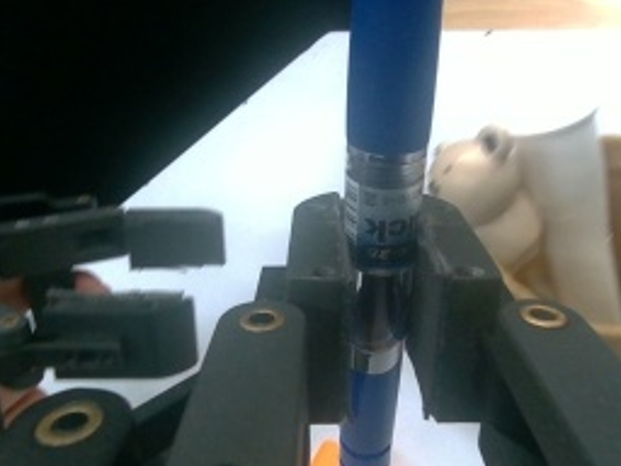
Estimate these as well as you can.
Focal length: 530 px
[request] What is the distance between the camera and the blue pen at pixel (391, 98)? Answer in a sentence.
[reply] Looking through the camera, the blue pen at pixel (391, 98) is about 7.9 cm away.
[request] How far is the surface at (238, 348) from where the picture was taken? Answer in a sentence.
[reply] The photo places the surface at (238, 348) at a depth of 6.5 cm.
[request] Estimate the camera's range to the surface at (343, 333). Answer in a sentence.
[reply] The distance between the lens and the surface at (343, 333) is 7.8 cm.
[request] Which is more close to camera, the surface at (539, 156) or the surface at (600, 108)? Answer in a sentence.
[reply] Of the surface at (539, 156) and the surface at (600, 108), the lower depth value goes to the surface at (539, 156).
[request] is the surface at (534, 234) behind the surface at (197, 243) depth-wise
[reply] no
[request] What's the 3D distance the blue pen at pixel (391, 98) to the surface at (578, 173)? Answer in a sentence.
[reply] A string stretched from the blue pen at pixel (391, 98) to the surface at (578, 173) would measure 9.1 cm.
